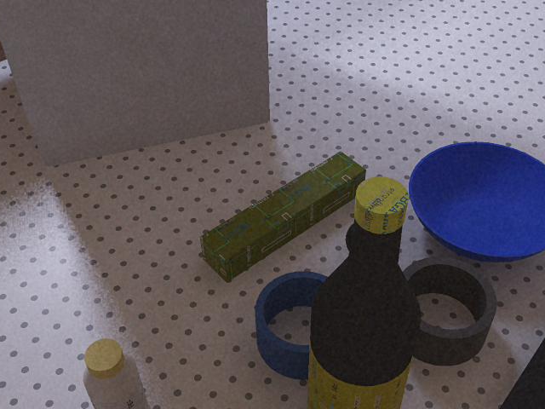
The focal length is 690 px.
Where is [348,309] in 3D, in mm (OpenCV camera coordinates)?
(49, 68, 444)

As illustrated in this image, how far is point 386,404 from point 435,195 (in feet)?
1.120

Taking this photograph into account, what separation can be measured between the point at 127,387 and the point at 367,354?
0.736 ft

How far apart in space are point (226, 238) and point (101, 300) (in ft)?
0.471

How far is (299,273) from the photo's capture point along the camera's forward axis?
0.676m

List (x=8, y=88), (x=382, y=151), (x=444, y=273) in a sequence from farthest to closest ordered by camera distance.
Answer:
(x=8, y=88)
(x=382, y=151)
(x=444, y=273)

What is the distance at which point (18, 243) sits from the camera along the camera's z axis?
77.3 cm

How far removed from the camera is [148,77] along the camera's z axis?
80.9 cm

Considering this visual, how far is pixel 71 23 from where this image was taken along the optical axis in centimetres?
73.4

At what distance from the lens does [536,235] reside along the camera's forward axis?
747 millimetres

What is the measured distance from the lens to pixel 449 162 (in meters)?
0.800

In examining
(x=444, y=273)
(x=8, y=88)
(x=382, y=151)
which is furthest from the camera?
(x=8, y=88)

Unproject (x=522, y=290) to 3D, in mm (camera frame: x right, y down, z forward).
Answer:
(260, 90, 716)

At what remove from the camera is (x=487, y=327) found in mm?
634

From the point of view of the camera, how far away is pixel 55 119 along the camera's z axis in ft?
2.665

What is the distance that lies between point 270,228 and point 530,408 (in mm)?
303

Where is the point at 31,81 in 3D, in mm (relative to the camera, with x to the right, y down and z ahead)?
(-266, -135, 768)

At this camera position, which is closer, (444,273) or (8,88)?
(444,273)

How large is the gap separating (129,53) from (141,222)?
0.625 feet

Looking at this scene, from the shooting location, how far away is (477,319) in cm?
68.4

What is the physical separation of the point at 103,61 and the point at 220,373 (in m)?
0.368
